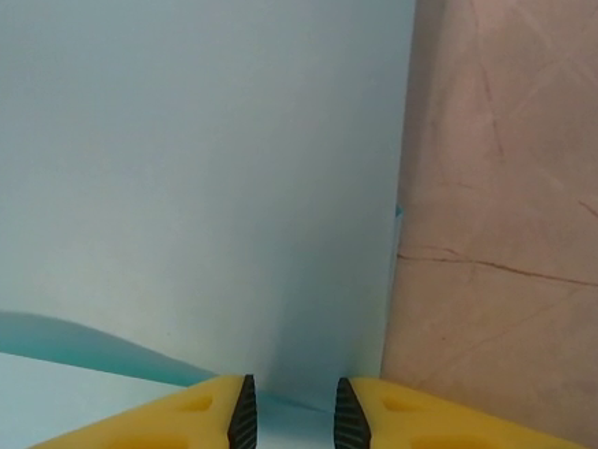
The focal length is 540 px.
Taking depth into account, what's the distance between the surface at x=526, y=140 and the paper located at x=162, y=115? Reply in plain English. Around 2.4 in.
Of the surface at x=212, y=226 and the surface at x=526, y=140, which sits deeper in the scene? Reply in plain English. The surface at x=212, y=226 is further.
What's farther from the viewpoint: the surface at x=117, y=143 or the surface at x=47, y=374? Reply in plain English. The surface at x=47, y=374, by depth.
